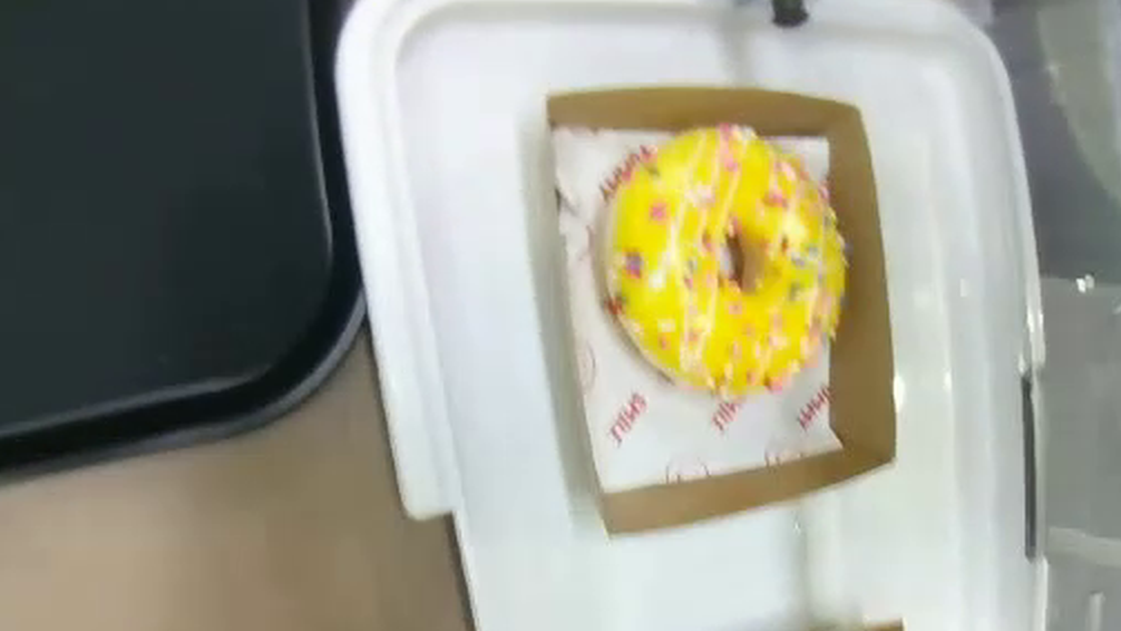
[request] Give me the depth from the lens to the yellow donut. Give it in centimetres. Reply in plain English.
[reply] 26.4 centimeters, roughly.
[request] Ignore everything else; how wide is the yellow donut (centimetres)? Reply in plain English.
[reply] Just about 8.9 centimeters.
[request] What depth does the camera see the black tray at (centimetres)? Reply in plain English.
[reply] Depth: 22.1 centimeters.
